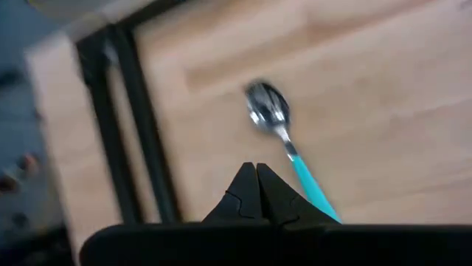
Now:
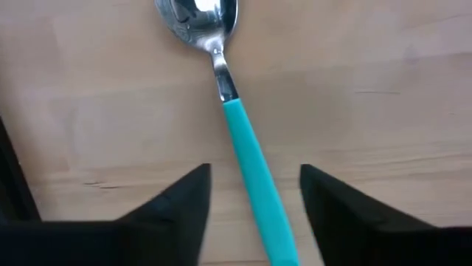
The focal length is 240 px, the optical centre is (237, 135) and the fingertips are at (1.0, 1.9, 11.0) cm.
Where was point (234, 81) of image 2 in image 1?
[295, 148]
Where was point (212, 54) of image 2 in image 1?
[282, 135]
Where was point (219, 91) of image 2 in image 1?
[287, 154]
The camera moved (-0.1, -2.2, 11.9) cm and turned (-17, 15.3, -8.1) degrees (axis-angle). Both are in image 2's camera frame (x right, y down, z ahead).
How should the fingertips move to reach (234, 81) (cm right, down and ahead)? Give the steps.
Same point in image 1: (295, 148)
Lens distortion: small
Without the rotation = (295, 148) rotated by (17, -15.3, 8.1) degrees = (233, 80)
Parallax in x = 233 - 234 = -1 px, too small to triangulate
Depth by eye ~ 13.4 cm
Right of the camera = (x - centre x) * depth / focal length = (234 - 237) * 13.4 / 240 = -0.2 cm
Down from the camera = (y - centre y) * depth / focal length = (81 - 135) * 13.4 / 240 = -3.0 cm
Offset = (right, down, depth) - fingertips = (-0.2, -3.0, 13.4) - (1.0, 1.9, 11.0) = (-1.2, -4.9, 2.4) cm
Would closing now pinch that exact spot? no
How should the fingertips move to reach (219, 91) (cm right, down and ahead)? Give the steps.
Same point in image 1: (287, 154)
Lens distortion: small
Without the rotation = (287, 154) rotated by (17, -15.3, 8.1) degrees = (224, 84)
Parallax in y = 84 - 91 = -7 px, too small to triangulate
Depth by eye ~ 12.9 cm
Right of the camera = (x - centre x) * depth / focal length = (219 - 237) * 12.9 / 240 = -1.0 cm
Down from the camera = (y - centre y) * depth / focal length = (91 - 135) * 12.9 / 240 = -2.4 cm
Offset = (right, down, depth) - fingertips = (-1.0, -2.4, 12.9) - (1.0, 1.9, 11.0) = (-2.0, -4.3, 1.9) cm
Would closing now pinch that exact spot? no
